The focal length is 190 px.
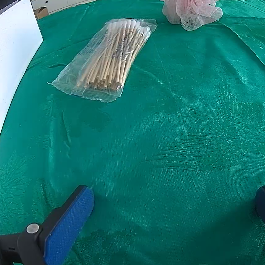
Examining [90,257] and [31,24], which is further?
[31,24]

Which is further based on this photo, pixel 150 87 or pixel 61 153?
pixel 150 87

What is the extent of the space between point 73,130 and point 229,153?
0.121 m

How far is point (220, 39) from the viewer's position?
0.206 m

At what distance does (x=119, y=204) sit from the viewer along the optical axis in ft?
0.366

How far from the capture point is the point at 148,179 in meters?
0.118

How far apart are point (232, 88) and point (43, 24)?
46.9 centimetres

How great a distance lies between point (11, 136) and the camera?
168mm

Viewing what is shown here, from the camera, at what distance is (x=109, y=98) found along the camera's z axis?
0.533 ft

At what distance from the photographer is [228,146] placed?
0.393 feet

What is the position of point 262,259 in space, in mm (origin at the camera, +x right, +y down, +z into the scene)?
(68, 74, 71)

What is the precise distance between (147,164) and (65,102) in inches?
4.14

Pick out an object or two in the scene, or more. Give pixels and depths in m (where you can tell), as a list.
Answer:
- pink mesh bath pouf (191, 3)
- green tablecloth (186, 121): 0.139 m

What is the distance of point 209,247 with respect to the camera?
3.36 inches

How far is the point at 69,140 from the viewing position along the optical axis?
0.149 metres

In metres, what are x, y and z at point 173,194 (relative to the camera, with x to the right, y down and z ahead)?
(0.024, 0.038, 0.109)

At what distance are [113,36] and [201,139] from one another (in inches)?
6.00

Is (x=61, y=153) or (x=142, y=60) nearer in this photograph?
(x=61, y=153)
